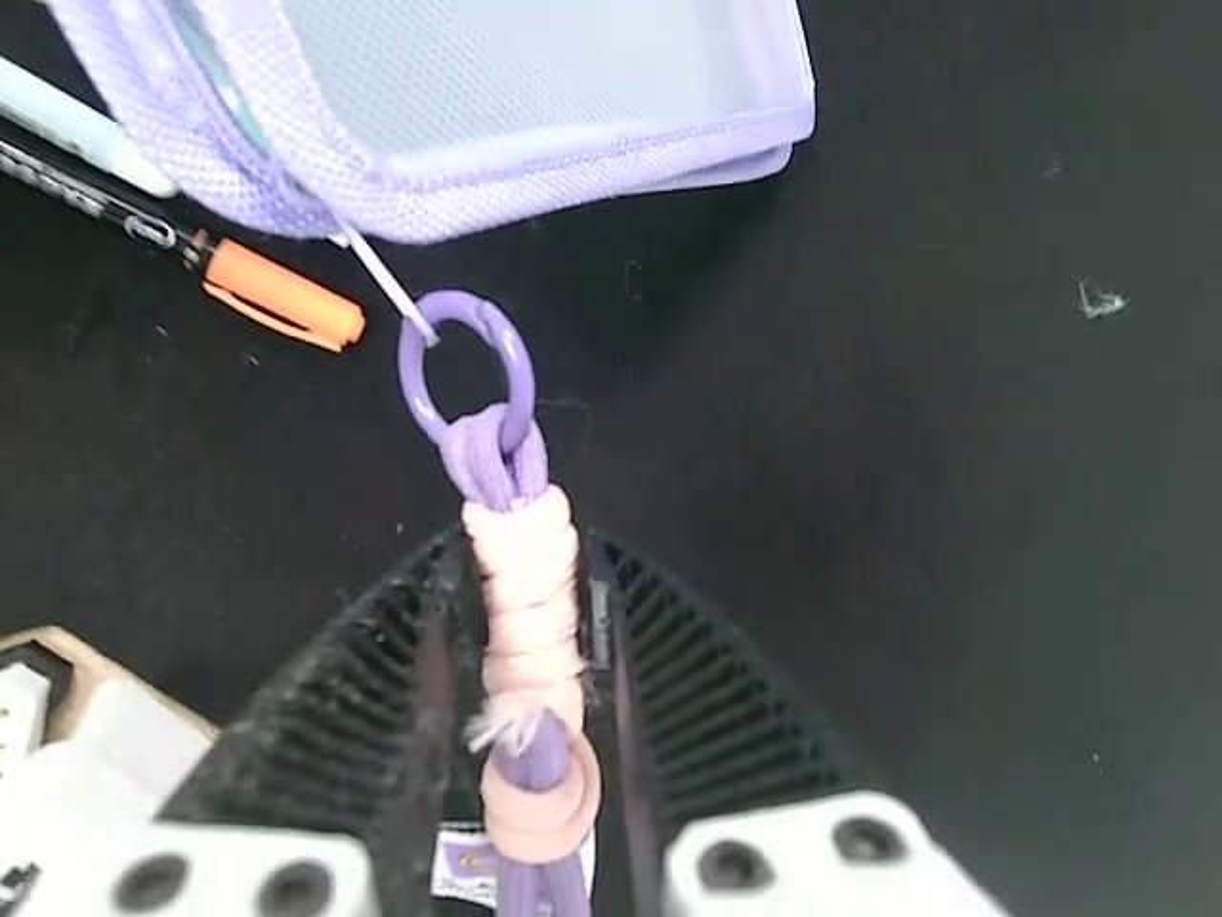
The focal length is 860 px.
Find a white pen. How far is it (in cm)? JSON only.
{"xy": [44, 109], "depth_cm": 21.3}
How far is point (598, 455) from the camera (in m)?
0.281
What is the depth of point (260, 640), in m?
0.257
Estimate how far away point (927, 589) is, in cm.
33.0
